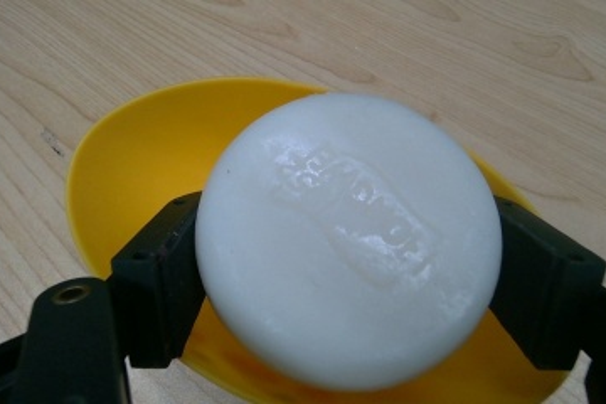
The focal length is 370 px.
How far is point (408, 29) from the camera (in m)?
0.182
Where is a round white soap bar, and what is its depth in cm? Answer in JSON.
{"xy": [349, 231], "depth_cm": 6.6}
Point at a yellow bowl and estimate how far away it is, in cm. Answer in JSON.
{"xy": [150, 148], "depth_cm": 10.7}
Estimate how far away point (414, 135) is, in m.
0.076
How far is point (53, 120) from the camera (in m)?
0.167
